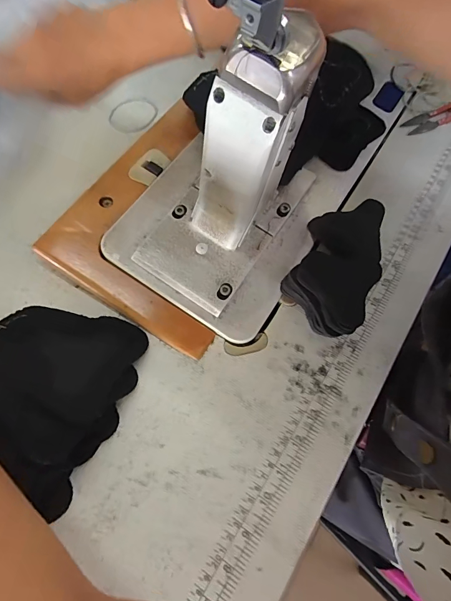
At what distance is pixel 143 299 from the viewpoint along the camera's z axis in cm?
33.9

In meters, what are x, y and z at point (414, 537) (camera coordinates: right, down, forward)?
(0.109, 0.136, 0.206)

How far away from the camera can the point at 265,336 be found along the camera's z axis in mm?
340

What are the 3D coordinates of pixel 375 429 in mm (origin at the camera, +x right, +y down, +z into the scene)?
(145, 126, 348)

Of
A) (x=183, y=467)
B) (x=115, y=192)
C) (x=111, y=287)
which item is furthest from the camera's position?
(x=115, y=192)

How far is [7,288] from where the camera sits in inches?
14.22

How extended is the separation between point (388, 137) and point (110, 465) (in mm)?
469

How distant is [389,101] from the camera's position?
0.461 meters

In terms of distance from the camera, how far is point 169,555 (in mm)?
274

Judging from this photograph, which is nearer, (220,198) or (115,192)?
(220,198)

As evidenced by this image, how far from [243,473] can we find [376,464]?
12.7cm

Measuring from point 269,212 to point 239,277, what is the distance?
3.17 inches

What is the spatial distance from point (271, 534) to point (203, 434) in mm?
90

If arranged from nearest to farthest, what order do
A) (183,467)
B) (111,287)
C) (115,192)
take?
(183,467) → (111,287) → (115,192)

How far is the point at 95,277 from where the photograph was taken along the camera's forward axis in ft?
1.128

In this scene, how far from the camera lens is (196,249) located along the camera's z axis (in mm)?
349

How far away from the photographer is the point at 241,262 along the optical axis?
351 mm

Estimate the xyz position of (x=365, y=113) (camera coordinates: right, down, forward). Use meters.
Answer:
(0.176, -0.234, 0.448)

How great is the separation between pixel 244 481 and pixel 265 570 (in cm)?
6.1

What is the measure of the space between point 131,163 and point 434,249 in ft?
1.107

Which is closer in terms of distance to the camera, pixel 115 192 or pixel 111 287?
pixel 111 287

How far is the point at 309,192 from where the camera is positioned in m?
0.399

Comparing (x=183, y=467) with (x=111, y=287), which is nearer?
(x=183, y=467)
